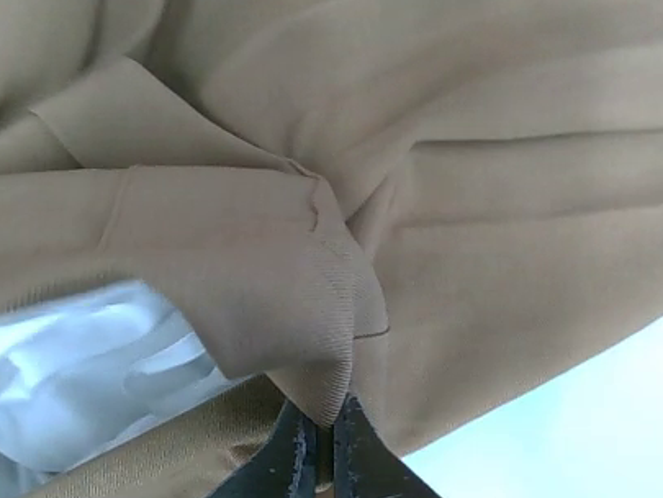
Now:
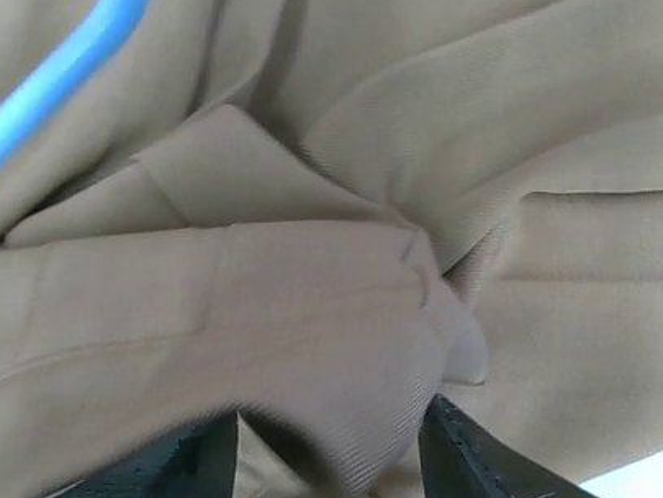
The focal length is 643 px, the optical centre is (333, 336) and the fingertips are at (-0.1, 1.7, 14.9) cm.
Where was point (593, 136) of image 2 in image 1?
[473, 86]
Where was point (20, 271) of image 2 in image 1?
out of view
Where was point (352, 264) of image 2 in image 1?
[251, 202]
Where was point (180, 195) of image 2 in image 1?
[80, 146]
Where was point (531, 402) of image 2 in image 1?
[432, 342]
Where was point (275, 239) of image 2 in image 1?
[176, 181]
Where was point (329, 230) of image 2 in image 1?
[228, 170]
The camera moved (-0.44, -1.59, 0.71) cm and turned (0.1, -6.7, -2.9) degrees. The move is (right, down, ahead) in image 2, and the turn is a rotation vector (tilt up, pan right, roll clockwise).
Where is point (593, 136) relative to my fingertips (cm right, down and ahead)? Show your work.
Match in image 1: (473, 86)
Lens distortion: small
With the camera's turn undone = (473, 86) rotated by (-0.1, 6.7, 2.9) degrees = (567, 88)
Shift in y = 88 − 136 = -48 px
Pixels from centre = 88 − 336 = -248 px
Depth = (focal length × move down − pixels from centre × move ahead) / shift = (643 × (-1.59) − (-248) × 0.71) / (-48) = (-1022.37 − (-176.08)) / (-48) = -846.29 / (-48) = 17.6 cm
Right of the camera = (x − centre x) × depth / focal length = (593 − 333) × 17.6 / 643 = 7.1 cm
Down from the camera = (y − centre y) × depth / focal length = (136 − 336) × 17.6 / 643 = -5.5 cm
Offset = (right, down, depth) − fingertips = (7.1, -5.5, 17.6) − (-0.1, 1.7, 14.9) = (7.2, -7.2, 2.7) cm
Between the fingers? no
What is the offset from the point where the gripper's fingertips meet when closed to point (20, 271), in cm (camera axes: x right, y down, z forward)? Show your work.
Match in image 1: out of view, so can't triangulate
Depth ≈ 16.1 cm
Right of the camera = (x − centre x) × depth / focal length = (20 − 333) × 16.1 / 643 = -7.8 cm
Down from the camera = (y − centre y) × depth / focal length = (271 − 336) × 16.1 / 643 = -1.6 cm
Offset = (right, down, depth) − fingertips = (-7.8, -1.6, 16.1) − (-0.1, 1.7, 14.9) = (-7.7, -3.3, 1.2) cm
Between the fingers? no
